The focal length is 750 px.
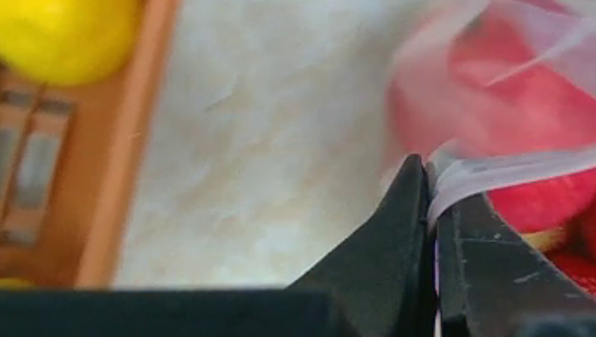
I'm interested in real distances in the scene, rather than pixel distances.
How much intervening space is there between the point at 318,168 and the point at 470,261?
0.305m

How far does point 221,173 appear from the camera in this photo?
387mm

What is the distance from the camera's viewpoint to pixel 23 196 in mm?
352

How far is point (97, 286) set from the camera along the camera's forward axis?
0.219 m

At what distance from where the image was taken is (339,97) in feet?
1.306

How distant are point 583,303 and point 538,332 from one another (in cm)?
4.7

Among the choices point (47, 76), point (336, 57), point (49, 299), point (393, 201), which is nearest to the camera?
point (49, 299)

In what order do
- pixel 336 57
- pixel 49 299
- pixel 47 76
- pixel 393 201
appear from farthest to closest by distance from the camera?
1. pixel 336 57
2. pixel 47 76
3. pixel 393 201
4. pixel 49 299

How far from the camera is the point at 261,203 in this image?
38.9 cm

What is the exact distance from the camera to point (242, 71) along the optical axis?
1.283 ft

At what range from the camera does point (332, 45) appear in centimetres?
40.0

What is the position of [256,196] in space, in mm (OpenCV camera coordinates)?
(-19, 13, 389)

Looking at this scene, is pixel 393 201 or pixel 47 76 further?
pixel 47 76

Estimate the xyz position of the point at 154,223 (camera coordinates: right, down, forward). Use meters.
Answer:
(-0.066, 0.025, 0.381)

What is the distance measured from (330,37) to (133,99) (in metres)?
0.200

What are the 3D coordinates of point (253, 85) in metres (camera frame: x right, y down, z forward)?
(-0.022, -0.043, 0.392)

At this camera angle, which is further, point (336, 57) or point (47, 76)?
point (336, 57)

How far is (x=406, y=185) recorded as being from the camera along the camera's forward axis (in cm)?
12.2

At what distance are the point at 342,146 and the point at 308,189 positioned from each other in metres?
0.029

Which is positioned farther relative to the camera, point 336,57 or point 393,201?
point 336,57

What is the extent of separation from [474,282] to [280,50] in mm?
321

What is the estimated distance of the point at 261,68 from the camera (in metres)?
0.393

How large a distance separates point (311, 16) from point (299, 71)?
1.22 inches
